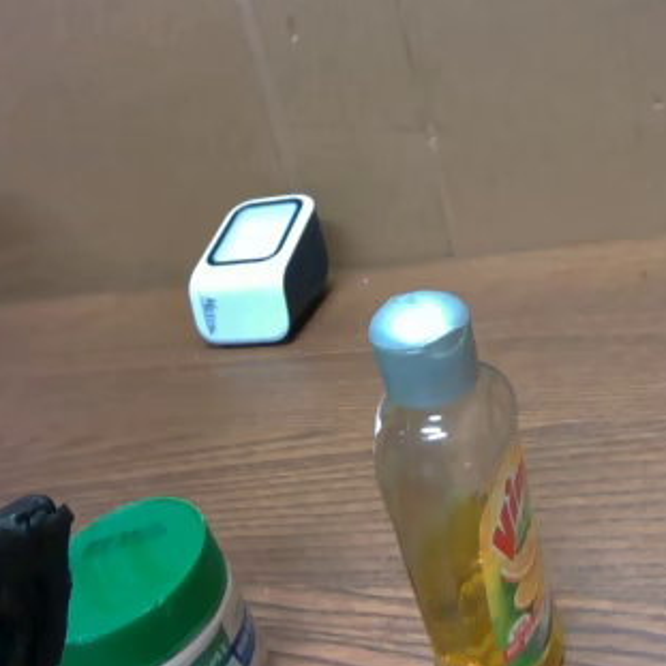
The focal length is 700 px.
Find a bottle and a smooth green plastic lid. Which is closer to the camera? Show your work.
Bottle: at (448, 446), depth ≈ 21.0 cm
Smooth green plastic lid: at (148, 568), depth ≈ 25.1 cm
Compare the depths: 21.0 < 25.1
Closer: bottle
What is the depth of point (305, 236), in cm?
58.8
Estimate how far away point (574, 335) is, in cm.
49.3
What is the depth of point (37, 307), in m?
0.783
